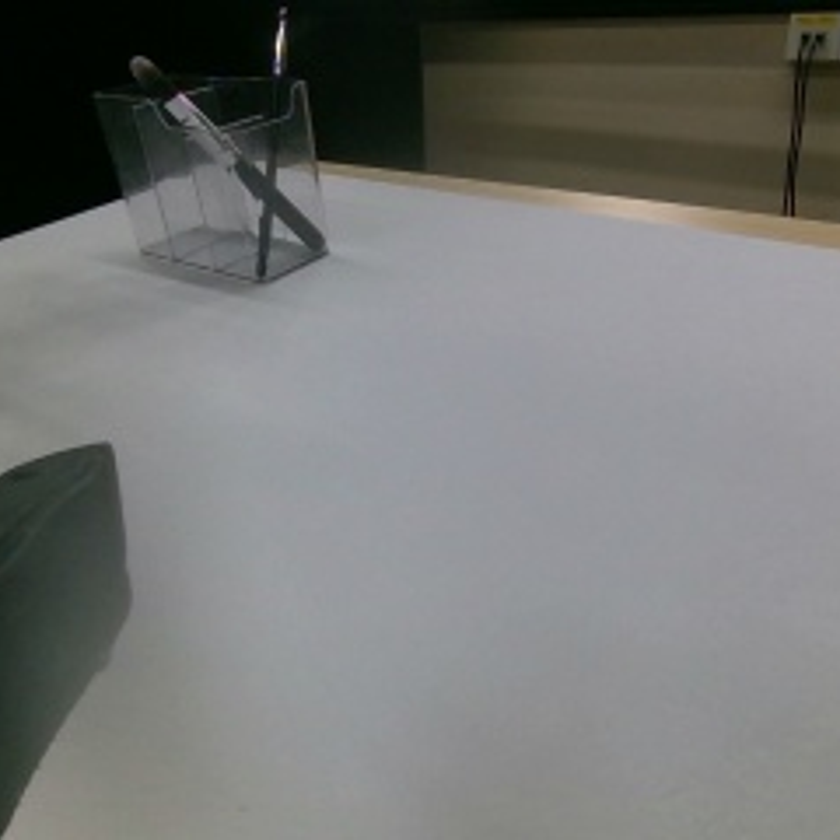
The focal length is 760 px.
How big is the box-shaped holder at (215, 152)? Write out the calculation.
Real size ≈ 12.1 cm
Edge pixels: (198, 82), (226, 276)
Size in the image = sqrt((226 - 198)^2 + (276 - 82)^2) = 196 px
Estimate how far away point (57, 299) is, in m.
0.452
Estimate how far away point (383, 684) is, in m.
0.198
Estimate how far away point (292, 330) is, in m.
0.385
